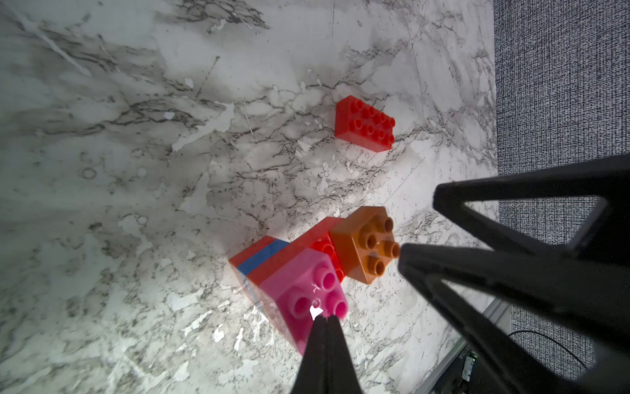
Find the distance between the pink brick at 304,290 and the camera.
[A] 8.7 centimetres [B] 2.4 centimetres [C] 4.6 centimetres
A

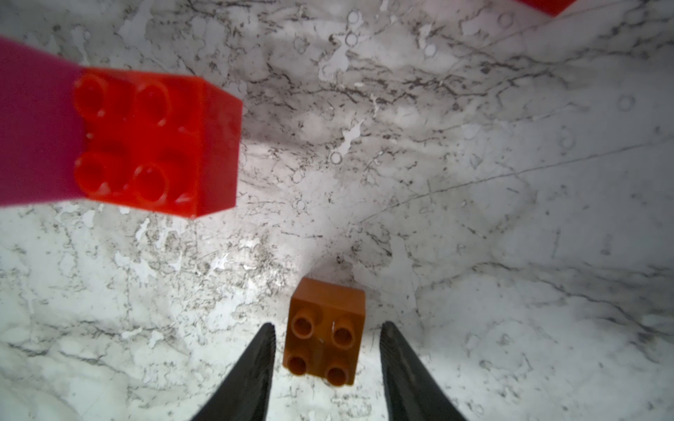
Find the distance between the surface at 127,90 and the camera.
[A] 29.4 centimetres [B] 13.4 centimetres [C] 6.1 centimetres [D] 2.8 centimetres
C

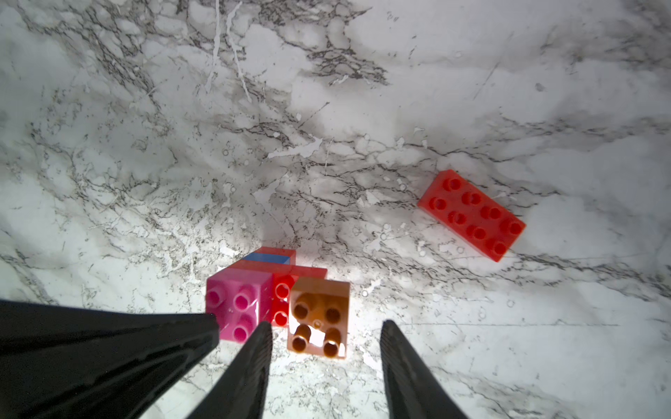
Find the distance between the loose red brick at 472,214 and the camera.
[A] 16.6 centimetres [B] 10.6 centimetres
A

